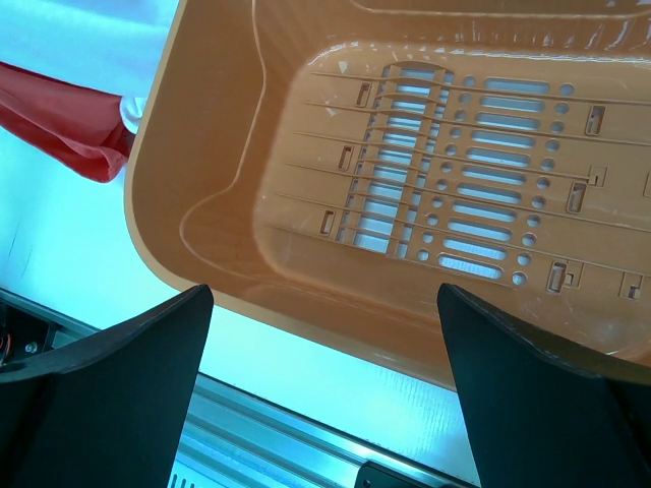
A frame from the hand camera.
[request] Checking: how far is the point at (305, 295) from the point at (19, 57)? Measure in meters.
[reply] 0.301m
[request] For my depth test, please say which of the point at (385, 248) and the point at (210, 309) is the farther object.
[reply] The point at (385, 248)
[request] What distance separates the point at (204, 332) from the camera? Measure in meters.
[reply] 0.146m
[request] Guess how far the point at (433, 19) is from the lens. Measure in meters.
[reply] 0.332m
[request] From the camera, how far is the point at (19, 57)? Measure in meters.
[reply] 0.318m
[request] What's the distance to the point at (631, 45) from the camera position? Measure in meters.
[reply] 0.298m
